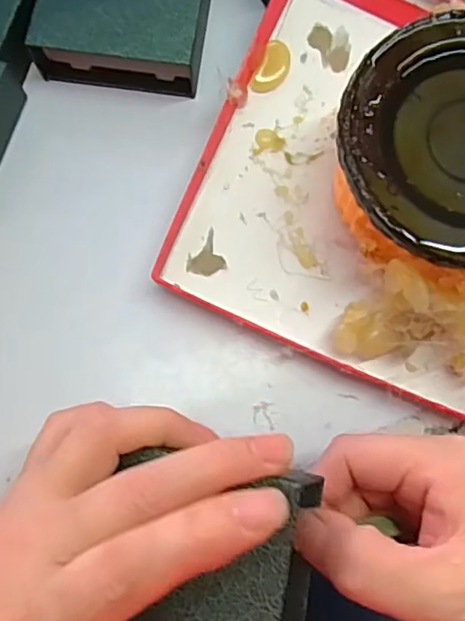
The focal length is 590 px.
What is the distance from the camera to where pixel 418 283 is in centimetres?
26.1

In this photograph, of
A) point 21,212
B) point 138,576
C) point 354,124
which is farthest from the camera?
point 21,212

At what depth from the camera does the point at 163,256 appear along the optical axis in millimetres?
303

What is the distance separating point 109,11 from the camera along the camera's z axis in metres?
0.314

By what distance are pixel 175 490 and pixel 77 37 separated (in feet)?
0.815

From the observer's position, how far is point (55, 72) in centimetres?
34.1

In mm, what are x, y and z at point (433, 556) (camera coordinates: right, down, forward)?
(66, 81, 202)

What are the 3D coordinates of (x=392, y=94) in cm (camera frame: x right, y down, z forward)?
(7.1, -9.6, 25.6)

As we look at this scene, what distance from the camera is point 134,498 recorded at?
188mm

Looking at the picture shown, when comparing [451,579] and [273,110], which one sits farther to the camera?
[273,110]

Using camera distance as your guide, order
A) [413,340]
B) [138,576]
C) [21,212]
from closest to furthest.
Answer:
1. [138,576]
2. [413,340]
3. [21,212]

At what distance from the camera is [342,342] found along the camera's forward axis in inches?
11.62

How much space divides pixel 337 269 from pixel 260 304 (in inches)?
1.82

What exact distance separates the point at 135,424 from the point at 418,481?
104 millimetres

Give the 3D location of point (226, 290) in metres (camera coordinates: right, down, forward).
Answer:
(-0.003, -0.011, 0.315)

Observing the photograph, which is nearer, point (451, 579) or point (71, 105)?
point (451, 579)

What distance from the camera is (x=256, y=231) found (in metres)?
0.320

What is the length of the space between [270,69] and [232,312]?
0.138 meters

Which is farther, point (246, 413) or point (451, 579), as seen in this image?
point (246, 413)

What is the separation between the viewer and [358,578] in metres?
0.200

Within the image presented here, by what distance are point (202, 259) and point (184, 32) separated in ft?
0.411

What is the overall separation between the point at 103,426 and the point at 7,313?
0.159 meters

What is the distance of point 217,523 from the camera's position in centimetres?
16.5
